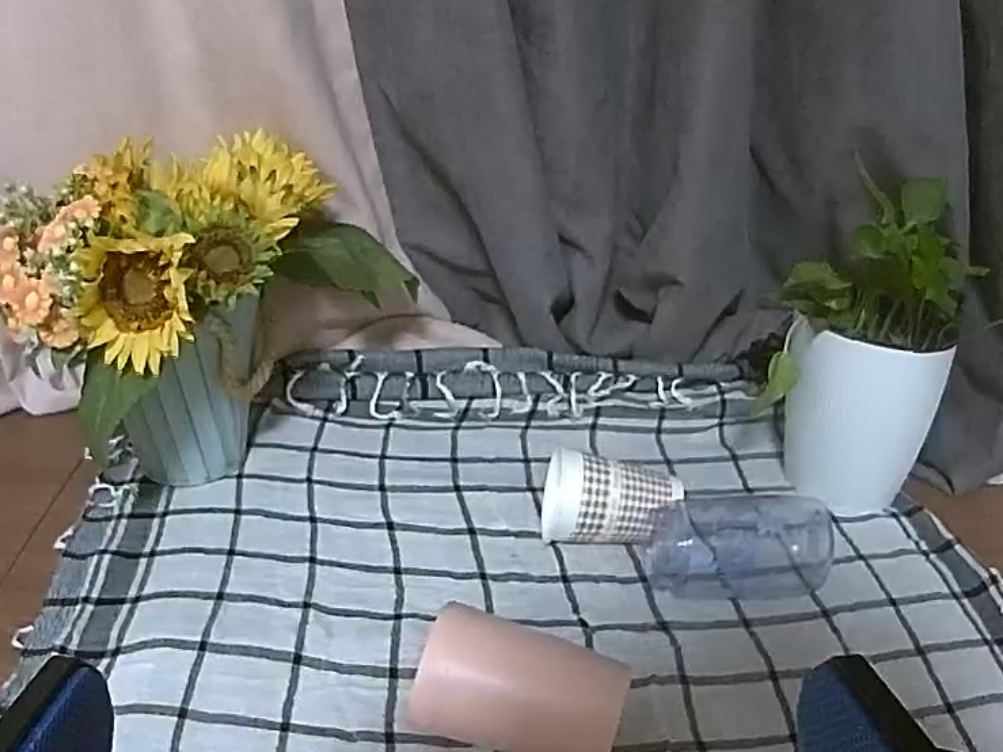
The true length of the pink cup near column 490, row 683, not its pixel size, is 0.104 metres.
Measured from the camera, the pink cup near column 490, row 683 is 0.402 metres away.
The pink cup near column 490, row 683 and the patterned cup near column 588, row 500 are 0.194 metres apart.
